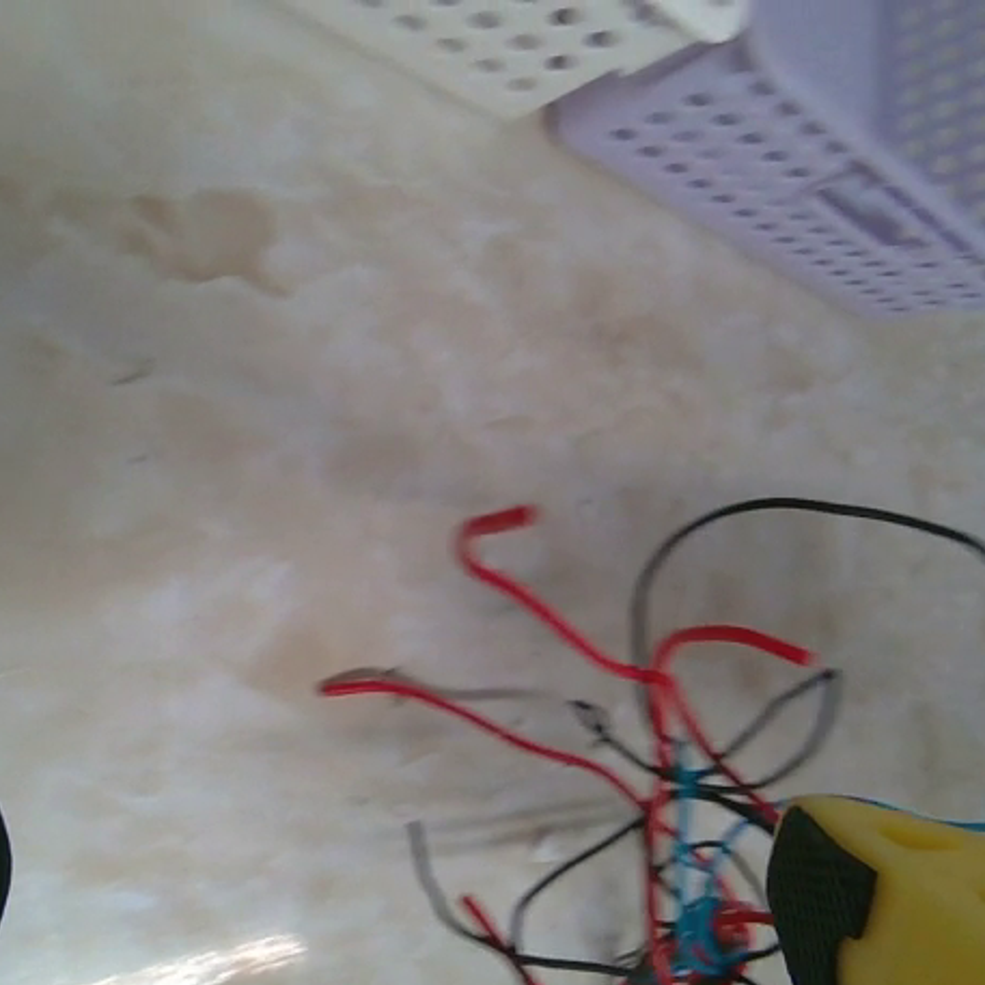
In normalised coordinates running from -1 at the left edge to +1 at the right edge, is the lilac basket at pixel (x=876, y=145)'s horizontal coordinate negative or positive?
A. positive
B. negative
A. positive

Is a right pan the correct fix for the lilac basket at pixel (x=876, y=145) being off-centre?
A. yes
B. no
A. yes

